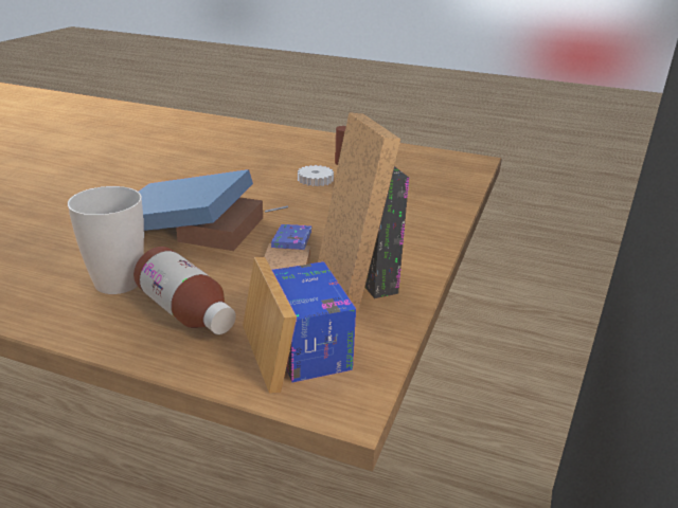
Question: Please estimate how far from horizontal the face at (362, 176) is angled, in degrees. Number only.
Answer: 80

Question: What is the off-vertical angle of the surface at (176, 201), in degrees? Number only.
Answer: 75

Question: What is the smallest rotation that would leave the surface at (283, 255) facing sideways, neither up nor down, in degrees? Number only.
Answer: 90

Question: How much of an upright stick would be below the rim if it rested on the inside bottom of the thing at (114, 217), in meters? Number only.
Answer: 0.10

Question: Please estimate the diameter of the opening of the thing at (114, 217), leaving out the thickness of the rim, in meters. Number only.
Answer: 0.08

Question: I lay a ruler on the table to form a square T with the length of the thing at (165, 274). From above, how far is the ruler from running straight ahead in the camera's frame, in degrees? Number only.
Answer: 47

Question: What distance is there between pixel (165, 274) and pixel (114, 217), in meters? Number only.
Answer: 0.08

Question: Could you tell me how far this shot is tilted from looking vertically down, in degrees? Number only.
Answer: 61

